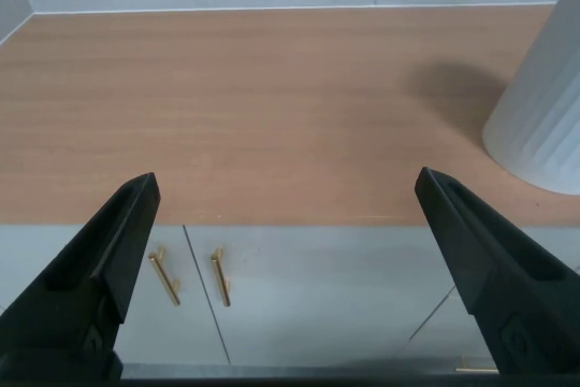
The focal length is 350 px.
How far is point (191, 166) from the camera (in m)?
0.458
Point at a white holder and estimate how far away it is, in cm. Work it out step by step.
Position in the image: (554, 108)
Edge pixels: (545, 24), (545, 188)
Apparent size = 188 - 24 = 164 px
True size ≈ 18.9 cm
Distance from the camera = focal length * true size / apparent size = 350 * 18.9 / 164 = 40.3 cm
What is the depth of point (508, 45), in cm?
69.2
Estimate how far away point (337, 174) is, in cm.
45.1
